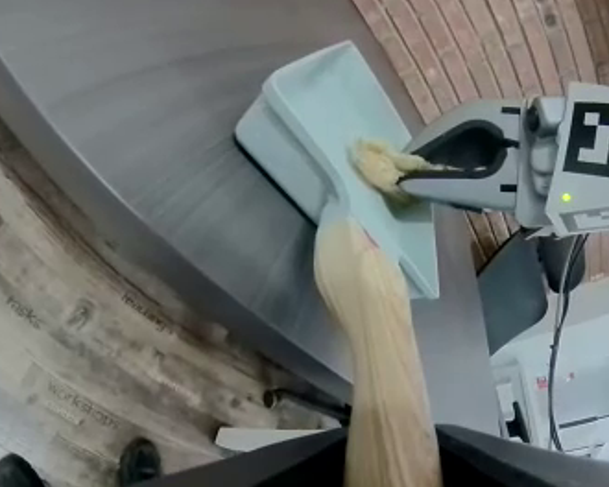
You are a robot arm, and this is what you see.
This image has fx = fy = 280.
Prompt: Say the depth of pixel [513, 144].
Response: 0.169 meters

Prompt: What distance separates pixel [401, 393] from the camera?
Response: 0.072 meters

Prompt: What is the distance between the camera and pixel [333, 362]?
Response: 0.124 meters

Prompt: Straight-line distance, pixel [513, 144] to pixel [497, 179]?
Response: 0.032 meters

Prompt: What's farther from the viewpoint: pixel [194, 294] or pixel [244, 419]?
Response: pixel [244, 419]

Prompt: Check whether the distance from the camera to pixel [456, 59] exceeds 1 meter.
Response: nope

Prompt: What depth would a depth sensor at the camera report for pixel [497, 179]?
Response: 0.173 meters

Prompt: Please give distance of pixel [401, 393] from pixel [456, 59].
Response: 0.824 meters

